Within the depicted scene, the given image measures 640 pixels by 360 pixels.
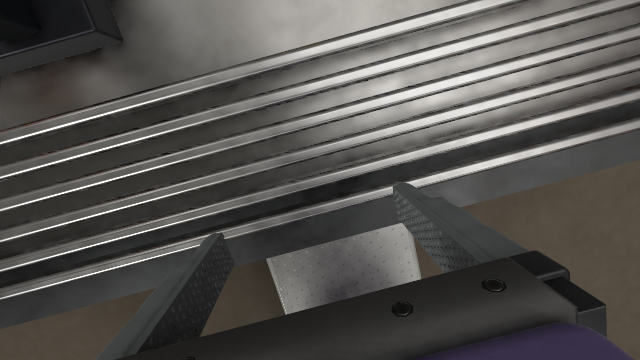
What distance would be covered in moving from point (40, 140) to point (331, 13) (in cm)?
32.5

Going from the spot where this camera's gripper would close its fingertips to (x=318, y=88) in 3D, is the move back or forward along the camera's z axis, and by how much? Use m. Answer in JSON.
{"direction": "forward", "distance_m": 0.077}

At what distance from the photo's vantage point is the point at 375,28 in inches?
9.88

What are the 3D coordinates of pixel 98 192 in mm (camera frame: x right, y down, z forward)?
(-241, 14, 311)

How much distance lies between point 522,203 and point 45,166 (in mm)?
1434

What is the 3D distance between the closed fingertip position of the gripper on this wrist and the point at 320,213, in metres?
0.106

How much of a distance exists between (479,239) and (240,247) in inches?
11.19

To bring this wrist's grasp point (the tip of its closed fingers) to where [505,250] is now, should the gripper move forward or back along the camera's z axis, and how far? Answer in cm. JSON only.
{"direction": "back", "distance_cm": 9.4}

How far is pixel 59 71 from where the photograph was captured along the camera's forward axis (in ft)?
0.924

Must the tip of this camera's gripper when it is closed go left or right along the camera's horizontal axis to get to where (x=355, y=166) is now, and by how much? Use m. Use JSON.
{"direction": "right", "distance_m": 0.040}

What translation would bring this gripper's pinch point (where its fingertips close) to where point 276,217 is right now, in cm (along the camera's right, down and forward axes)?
(-3.8, 0.8, 10.4)

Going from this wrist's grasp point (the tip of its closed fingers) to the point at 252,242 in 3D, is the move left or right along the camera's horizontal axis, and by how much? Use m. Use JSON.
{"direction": "left", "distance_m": 0.073}

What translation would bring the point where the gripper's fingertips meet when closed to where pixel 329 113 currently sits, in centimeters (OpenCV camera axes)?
(1.4, -9.1, 8.2)

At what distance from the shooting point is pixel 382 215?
33.3 centimetres

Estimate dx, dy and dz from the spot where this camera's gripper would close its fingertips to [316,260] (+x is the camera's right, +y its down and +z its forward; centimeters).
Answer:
(-0.7, 25.1, 81.0)

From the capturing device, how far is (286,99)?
0.859 feet

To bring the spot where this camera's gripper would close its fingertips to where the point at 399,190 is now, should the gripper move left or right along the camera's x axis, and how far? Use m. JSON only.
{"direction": "right", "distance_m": 0.052}

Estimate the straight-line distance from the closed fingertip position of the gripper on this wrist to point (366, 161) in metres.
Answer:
0.120

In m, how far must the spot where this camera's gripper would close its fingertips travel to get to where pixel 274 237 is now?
0.161

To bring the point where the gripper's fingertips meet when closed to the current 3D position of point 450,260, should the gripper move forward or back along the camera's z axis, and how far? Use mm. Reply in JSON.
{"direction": "back", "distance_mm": 73}
